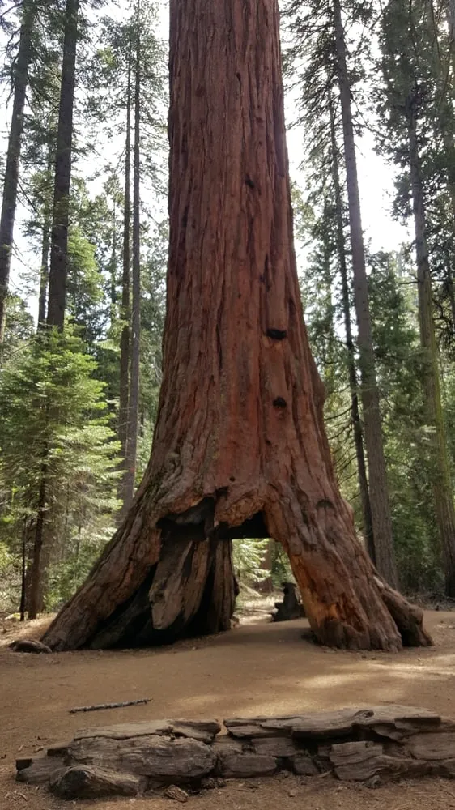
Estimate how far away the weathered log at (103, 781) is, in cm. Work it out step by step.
Opposite edges: (50, 783), (145, 783)
Actual size ≈ 38.8 cm
Size in the image = 145 − 50 = 95 px
Focal length ≈ 560 px
Distance = focal length × actual size ÷ size in the image = 560 × 38.8 ÷ 95 = 228.7 cm
